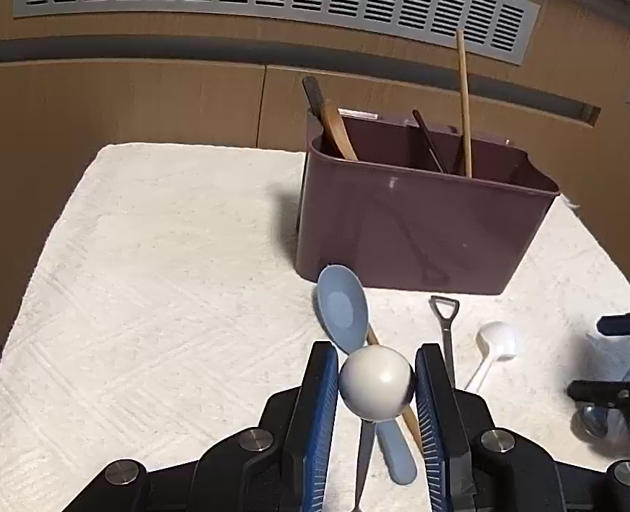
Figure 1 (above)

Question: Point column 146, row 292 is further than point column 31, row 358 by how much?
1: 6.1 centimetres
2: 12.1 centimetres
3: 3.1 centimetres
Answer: 1

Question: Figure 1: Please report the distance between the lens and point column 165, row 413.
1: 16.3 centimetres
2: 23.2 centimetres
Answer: 2

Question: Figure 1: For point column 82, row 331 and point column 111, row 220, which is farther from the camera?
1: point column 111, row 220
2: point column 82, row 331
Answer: 1

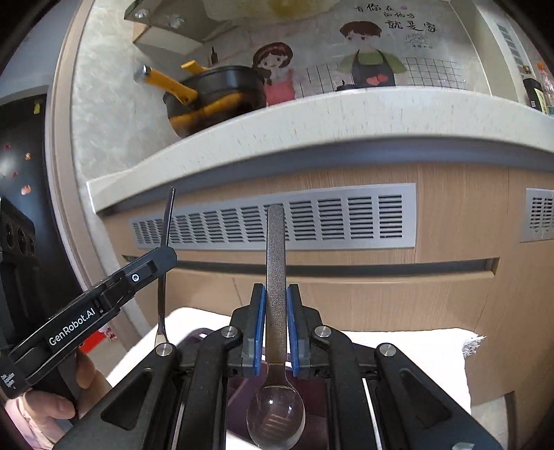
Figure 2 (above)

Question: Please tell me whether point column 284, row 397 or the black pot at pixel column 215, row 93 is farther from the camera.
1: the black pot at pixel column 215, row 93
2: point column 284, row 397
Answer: 1

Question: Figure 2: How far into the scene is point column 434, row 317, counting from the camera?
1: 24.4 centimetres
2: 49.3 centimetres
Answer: 1

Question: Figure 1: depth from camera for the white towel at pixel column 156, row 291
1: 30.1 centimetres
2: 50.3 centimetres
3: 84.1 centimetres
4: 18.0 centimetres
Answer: 1

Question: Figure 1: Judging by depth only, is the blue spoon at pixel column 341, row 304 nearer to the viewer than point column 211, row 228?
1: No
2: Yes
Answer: 2

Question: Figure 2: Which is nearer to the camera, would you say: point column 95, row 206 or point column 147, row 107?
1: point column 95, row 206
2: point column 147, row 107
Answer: 1

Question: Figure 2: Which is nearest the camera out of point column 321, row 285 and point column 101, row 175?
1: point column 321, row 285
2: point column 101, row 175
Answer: 1

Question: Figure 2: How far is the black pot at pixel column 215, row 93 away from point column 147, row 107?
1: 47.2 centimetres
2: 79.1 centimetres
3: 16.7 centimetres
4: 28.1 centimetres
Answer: 1

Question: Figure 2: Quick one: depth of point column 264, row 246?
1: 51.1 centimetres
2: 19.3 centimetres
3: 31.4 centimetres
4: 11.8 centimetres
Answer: 3

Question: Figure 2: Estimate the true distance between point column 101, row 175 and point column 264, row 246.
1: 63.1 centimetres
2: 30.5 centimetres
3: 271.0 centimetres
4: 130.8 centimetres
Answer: 1

